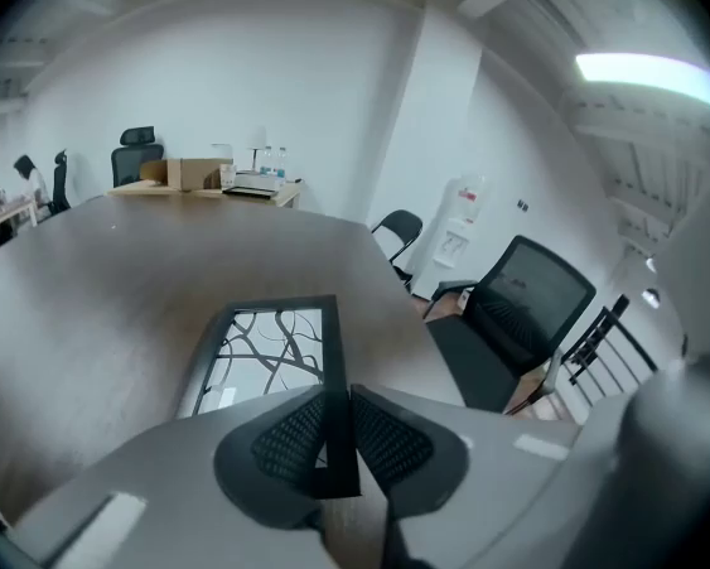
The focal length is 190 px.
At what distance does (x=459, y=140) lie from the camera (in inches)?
52.60

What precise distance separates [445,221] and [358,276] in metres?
1.586

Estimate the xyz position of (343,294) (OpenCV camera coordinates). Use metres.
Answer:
(-0.015, 0.013, 0.243)

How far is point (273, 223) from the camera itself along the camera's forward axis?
41.0 cm

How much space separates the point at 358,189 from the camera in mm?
1518

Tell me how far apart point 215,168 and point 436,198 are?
1586mm

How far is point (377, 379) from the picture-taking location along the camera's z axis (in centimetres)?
14.9

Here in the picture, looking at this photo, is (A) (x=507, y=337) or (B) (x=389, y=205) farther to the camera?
(B) (x=389, y=205)

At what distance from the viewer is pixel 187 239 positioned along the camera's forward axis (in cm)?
25.0

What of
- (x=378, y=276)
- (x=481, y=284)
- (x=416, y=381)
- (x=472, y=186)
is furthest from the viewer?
(x=472, y=186)

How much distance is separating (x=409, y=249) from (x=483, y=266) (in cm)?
102.4

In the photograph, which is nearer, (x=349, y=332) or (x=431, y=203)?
(x=349, y=332)

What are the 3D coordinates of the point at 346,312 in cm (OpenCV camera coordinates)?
(-1.0, 3.1, 21.3)

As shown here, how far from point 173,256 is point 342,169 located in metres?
1.510

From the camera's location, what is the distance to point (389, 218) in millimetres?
1330

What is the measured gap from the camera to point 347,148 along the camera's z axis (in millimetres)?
1333

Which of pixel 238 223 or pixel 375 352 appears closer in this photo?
pixel 375 352

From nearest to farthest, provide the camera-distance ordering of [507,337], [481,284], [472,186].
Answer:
1. [507,337]
2. [481,284]
3. [472,186]

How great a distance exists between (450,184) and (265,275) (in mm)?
1783

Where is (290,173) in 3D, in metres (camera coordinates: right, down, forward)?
(-0.499, -0.888, 1.354)

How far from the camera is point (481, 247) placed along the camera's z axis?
6.179 feet

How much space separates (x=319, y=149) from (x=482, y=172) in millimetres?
1474

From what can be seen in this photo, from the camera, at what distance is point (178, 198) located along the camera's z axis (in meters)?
0.435
